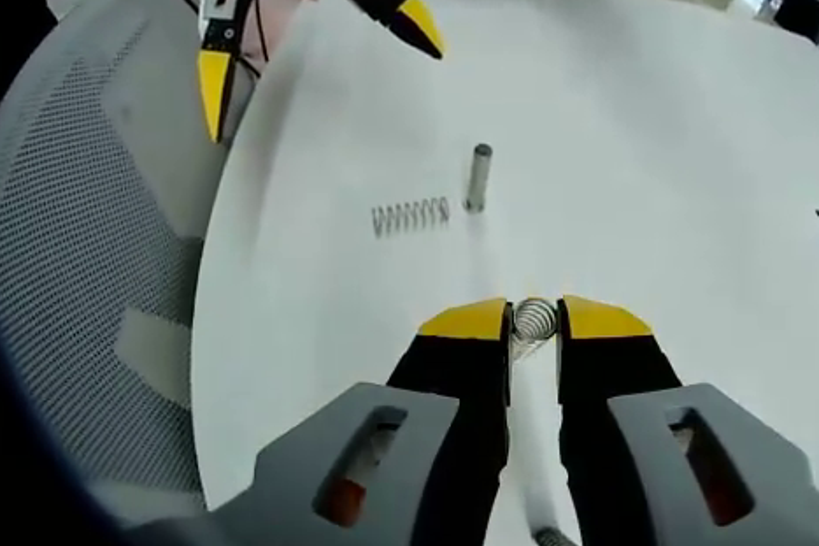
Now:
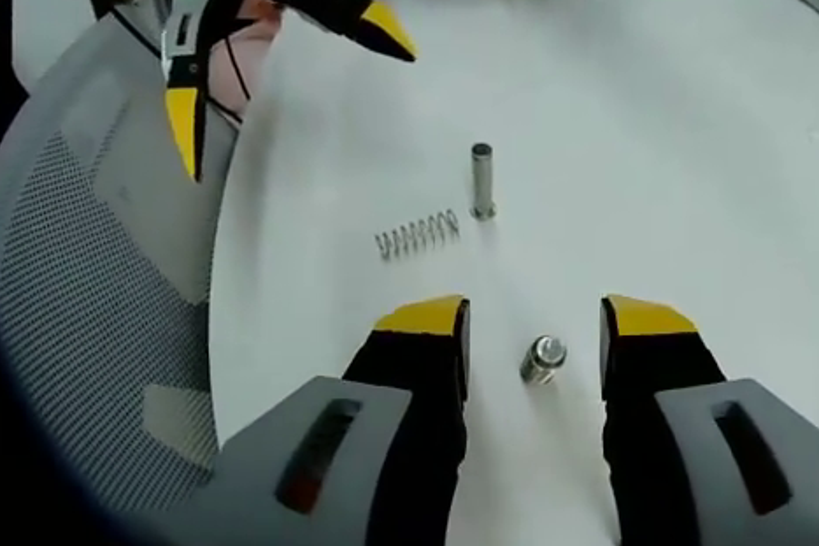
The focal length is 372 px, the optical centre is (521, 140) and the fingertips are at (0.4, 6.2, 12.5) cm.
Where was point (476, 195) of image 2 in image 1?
[470, 189]
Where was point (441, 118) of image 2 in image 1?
[452, 108]
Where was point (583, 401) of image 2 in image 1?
[528, 400]
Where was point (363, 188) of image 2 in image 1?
[368, 163]
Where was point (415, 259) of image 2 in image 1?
[405, 238]
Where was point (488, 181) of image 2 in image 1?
[483, 179]
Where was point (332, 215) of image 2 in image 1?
[336, 183]
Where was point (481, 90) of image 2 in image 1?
[495, 89]
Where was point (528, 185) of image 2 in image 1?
[521, 186]
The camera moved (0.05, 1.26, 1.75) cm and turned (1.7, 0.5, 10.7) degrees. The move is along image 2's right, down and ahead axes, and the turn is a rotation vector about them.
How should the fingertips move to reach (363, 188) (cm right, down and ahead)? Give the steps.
Same point in image 1: (368, 163)
Lens distortion: small
Without the rotation = (368, 163) rotated by (-1.7, -0.5, -10.7) degrees = (372, 203)
Shift in y = 203 - 188 = 15 px
Pixels from centre = 203 - 140 = 63 px
Depth = (focal length * move down - pixels from centre * move ahead) / shift = (372 * 1.26 - 63 * 1.75) / 15 = (468.72 - 110.25) / 15 = 358.47 / 15 = 23.9 cm
Right of the camera ≈ -10.9 cm
Down from the camera ≈ 3.3 cm
From the fingertips = (right, down, depth) - fingertips = (-10.9, 3.3, 23.9) - (0.4, 6.2, 12.5) = (-11.3, -2.9, 11.4) cm
Between the fingers? no
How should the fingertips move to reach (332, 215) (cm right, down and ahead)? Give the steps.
Same point in image 1: (336, 183)
Lens distortion: large, but it has little effect on this depth
Without the rotation = (336, 183) rotated by (-1.7, -0.5, -10.7) degrees = (343, 229)
Shift in y = 229 - 215 = 14 px
Pixels from centre = 229 - 140 = 89 px
Depth = (focal length * move down - pixels from centre * move ahead) / shift = (372 * 1.26 - 89 * 1.75) / 14 = (468.72 - 155.75) / 14 = 312.97 / 14 = 22.4 cm
Right of the camera ≈ -12.7 cm
Down from the camera ≈ 5.0 cm
From the fingertips = (right, down, depth) - fingertips = (-12.7, 5.0, 22.4) - (0.4, 6.2, 12.5) = (-13.1, -1.2, 9.9) cm
Between the fingers? no
